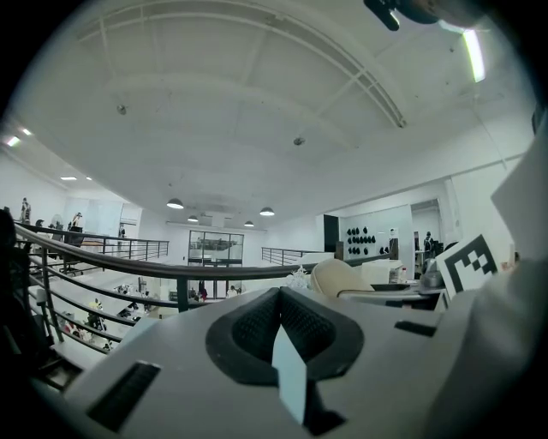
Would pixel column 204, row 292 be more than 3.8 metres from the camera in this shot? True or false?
true
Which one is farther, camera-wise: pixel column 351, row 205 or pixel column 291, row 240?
pixel column 291, row 240
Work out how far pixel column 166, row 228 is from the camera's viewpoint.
5.36 metres
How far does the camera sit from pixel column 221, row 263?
6.21 metres
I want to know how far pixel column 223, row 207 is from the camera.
5.85 metres
